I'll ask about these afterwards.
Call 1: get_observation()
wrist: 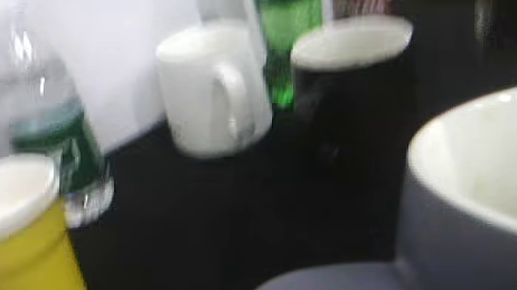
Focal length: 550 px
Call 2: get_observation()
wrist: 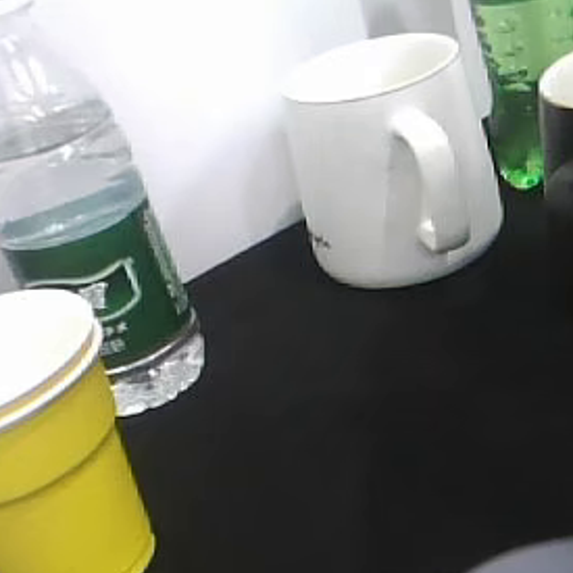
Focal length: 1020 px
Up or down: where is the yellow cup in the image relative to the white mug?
Down
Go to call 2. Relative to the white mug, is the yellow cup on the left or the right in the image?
Left
